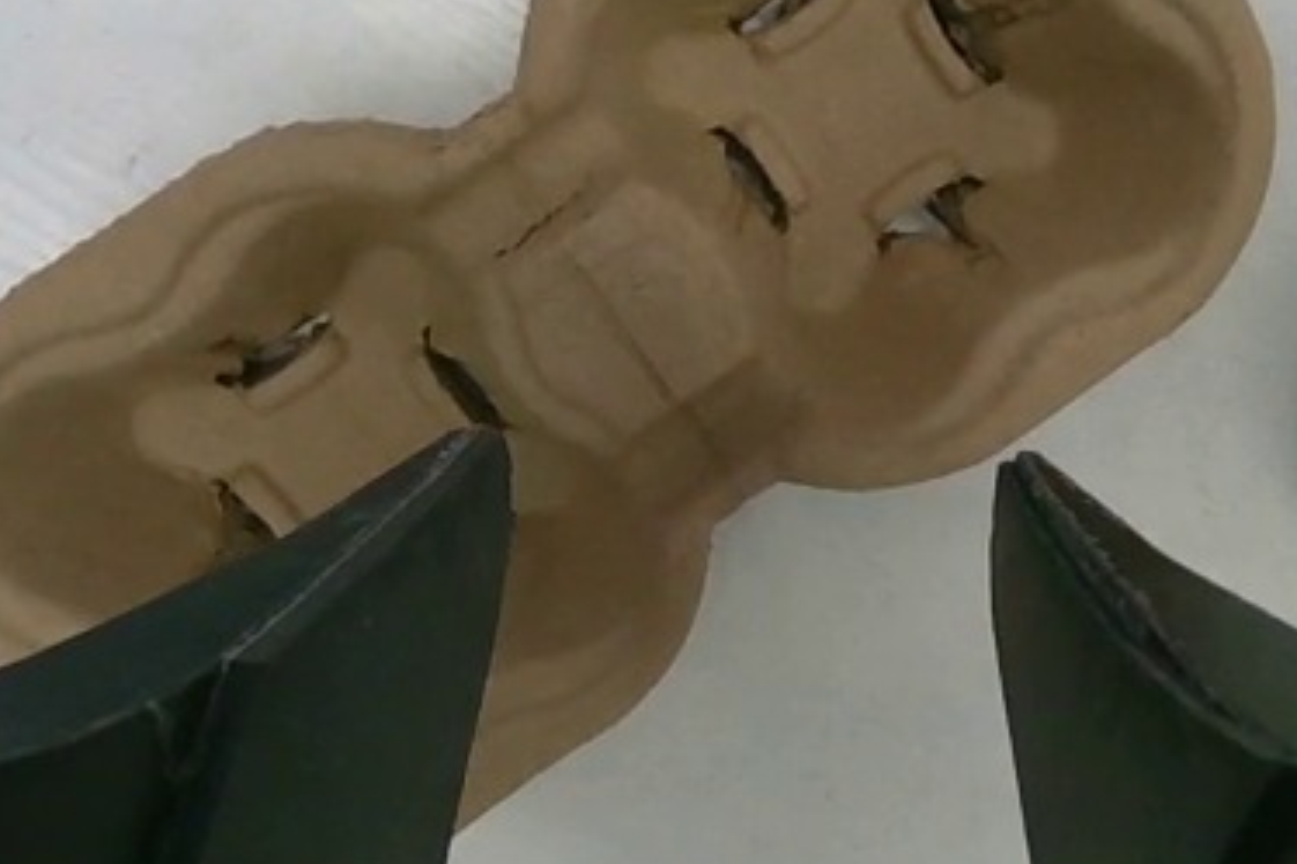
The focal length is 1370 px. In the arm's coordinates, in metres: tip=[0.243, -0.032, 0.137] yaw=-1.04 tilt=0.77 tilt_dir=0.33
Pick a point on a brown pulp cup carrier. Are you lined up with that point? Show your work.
Brown pulp cup carrier: pixel (598, 293)
Going straight down, the gripper lands at: (690, 377)
Offset right in the image ≈ -0.013 m
Offset up in the image ≈ 0.013 m
Image right, in the arm's axes = (cos(yaw), sin(yaw)) = (cos(-1.04), sin(-1.04)) = (0.506, -0.862)
Image up, in the arm's axes = (-sin(yaw), cos(yaw)) = (0.862, 0.506)
Move = offset right × image right + offset up × image up = -0.013 × (0.506, -0.862) + 0.013 × (0.862, 0.506) = (0.005, 0.018) m
Goal = tip + move = (0.243, -0.032) + (0.005, 0.018) = (0.248, -0.014) m
Length of the move = √(0.005² + 0.018²) = 0.019 m
Lined up (within 0.02 m)? 0.019 < 0.02, so yes
